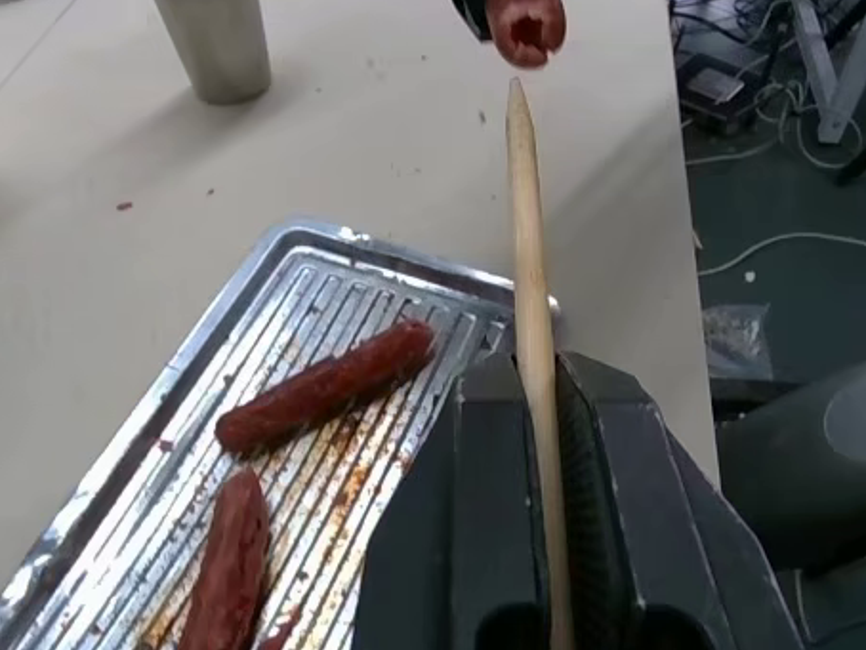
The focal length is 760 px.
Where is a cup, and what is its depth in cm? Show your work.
Position in the image: (203, 4)
Endpoints: (163, 19), (257, 2)
Size in the image = sqrt((257 - 163)**2 + (19 - 2)**2) = 96 px
Real size ~ 5.0 cm
Depth = focal length * real size / size in the image = 760 * 5.0 / 96 = 39.6 cm
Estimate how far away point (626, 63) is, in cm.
46.3
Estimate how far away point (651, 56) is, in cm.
46.8
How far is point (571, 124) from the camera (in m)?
0.424
